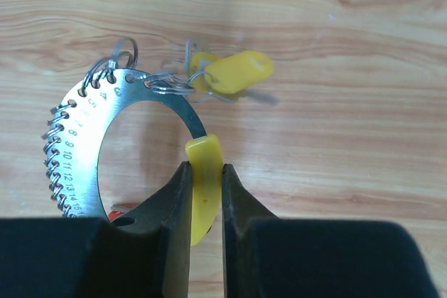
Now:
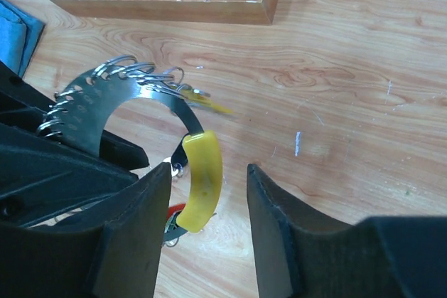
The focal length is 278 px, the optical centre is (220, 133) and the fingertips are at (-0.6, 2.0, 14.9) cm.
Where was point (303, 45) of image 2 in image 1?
[59, 8]
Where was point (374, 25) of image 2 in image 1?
out of view
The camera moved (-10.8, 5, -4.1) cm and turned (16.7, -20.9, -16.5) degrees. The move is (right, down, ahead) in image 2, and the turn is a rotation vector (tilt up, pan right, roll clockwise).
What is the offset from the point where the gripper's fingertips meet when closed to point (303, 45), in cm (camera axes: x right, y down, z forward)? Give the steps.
In image 1: (59, 8)
Lens distortion: small
Corrected for the turn = (59, 8) rotated by (-16.7, 20.9, 16.5) degrees = (205, 84)
Parallax in x = 205 - 303 = -98 px
Pixels from centre = 205 - 220 = -15 px
Depth = (focal length × move right - pixels from centre × move ahead) / parallax = (278 × (-10.8) - (-15) × (-4.1)) / (-98) = (-3002.4 - 61.5) / (-98) = -3063.9 / (-98) = 31.3 cm
Right of the camera ≈ 9.4 cm
Down from the camera ≈ -10.0 cm
Offset = (right, down, depth) - fingertips = (9.4, -10.0, 31.3) - (-0.6, 2.0, 14.9) = (10.0, -12.0, 16.4) cm
Is that point where the fingertips would close? no
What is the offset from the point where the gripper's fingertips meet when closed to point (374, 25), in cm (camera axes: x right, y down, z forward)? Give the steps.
In image 1: out of view, so can't triangulate
Depth by eye ≈ 28.2 cm
Right of the camera ≈ 15.9 cm
Down from the camera ≈ -11.2 cm
Offset = (right, down, depth) - fingertips = (15.9, -11.2, 28.2) - (-0.6, 2.0, 14.9) = (16.5, -13.2, 13.3) cm
Is that point where the fingertips would close? no
